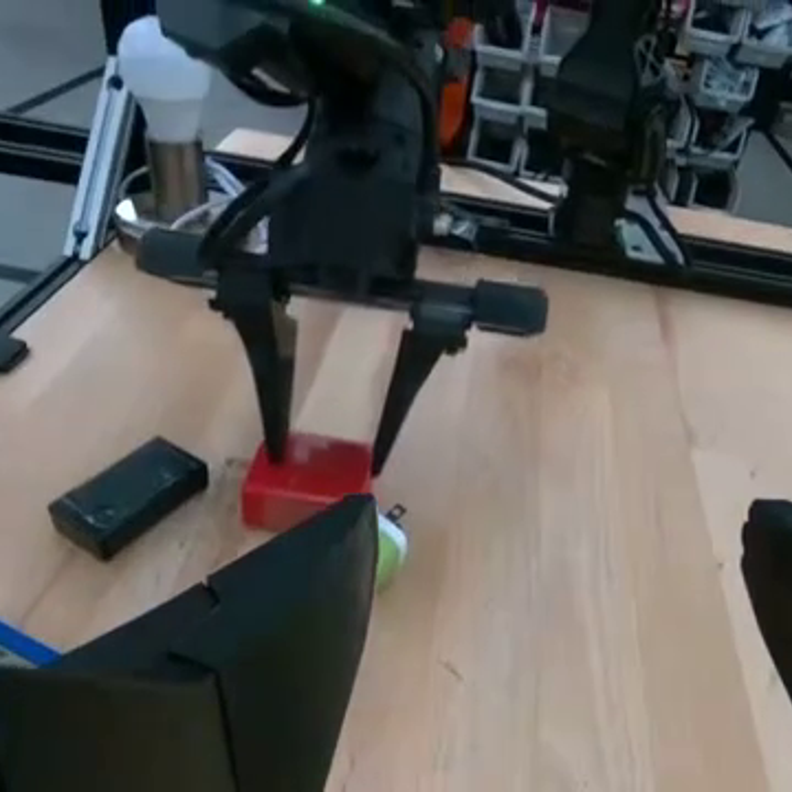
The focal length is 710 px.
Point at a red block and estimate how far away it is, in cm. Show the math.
Position in the image: (320, 474)
Edge pixels: (245, 482), (370, 482)
Span in the image = 370 - 245 = 125 px
Real span ≈ 5.8 cm
Distance = focal length * real span / span in the image = 710 * 5.8 / 125 = 32.9 cm
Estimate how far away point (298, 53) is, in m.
0.263
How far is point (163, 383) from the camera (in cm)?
40.7
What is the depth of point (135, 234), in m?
0.509
